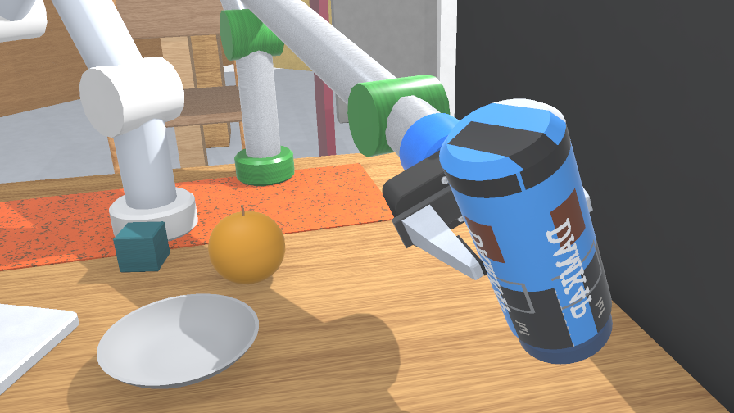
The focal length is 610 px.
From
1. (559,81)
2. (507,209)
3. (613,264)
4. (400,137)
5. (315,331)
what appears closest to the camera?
(507,209)

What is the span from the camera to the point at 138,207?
657 mm

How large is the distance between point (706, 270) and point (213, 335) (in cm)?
37.1

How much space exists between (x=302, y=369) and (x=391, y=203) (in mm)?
152

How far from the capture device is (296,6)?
637 millimetres

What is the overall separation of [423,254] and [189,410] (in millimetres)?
284

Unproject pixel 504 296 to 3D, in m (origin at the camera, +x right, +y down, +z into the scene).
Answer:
(0.076, 0.050, 0.340)

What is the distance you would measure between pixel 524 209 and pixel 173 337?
1.067 ft

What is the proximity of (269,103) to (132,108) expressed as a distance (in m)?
0.220

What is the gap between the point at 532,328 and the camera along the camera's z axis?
0.344 m

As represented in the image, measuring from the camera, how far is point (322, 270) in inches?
23.49

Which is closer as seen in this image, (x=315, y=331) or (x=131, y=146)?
(x=315, y=331)

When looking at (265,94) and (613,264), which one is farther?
(265,94)

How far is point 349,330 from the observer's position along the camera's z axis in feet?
1.641

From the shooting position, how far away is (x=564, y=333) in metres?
0.340

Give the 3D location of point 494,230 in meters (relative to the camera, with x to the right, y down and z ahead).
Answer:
(0.063, 0.012, 0.301)

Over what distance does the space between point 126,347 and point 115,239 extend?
0.493 feet

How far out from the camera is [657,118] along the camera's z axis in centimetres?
46.1

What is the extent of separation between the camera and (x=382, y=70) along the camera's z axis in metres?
0.530

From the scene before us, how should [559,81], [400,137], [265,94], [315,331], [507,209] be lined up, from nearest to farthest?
[507,209] < [400,137] < [315,331] < [559,81] < [265,94]

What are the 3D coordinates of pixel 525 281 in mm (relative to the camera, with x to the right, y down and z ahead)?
(83, 39, 318)

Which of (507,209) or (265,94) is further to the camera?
(265,94)

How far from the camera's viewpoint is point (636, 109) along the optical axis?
486 mm
